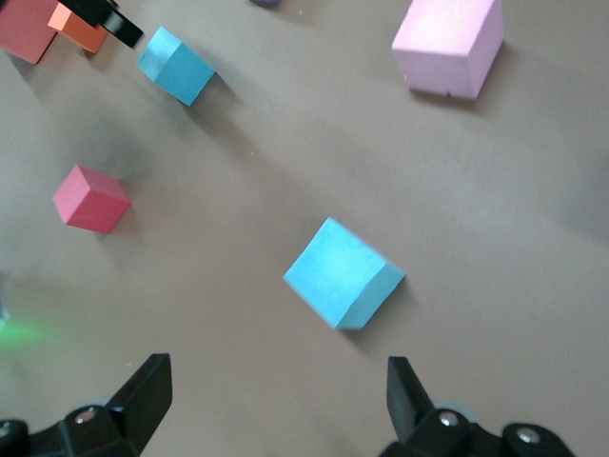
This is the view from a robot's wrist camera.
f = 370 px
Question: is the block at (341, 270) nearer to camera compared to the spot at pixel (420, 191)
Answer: Yes

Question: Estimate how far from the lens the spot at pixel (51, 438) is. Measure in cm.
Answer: 10 centimetres

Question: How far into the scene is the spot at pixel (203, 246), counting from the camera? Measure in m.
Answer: 0.42 metres

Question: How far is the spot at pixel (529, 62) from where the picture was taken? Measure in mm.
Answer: 307 millimetres

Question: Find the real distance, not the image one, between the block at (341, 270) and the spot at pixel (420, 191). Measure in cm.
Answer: 11 centimetres

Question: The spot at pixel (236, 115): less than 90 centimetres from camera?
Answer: Yes

